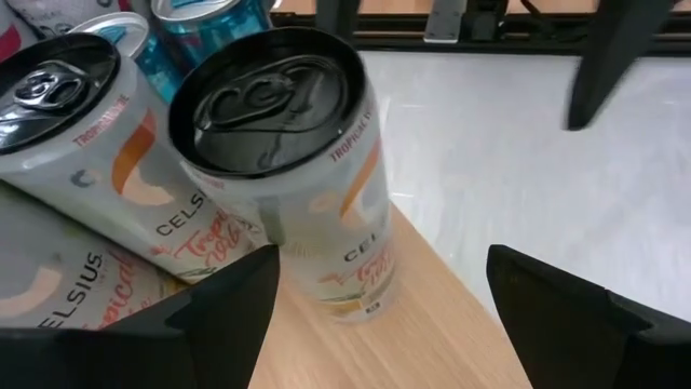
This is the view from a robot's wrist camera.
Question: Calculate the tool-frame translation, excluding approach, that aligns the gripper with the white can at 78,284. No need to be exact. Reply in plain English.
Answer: Move the gripper 11 centimetres left and 2 centimetres down.

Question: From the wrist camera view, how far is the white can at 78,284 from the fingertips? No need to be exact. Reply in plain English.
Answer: About 12 centimetres from the white can at 78,284.

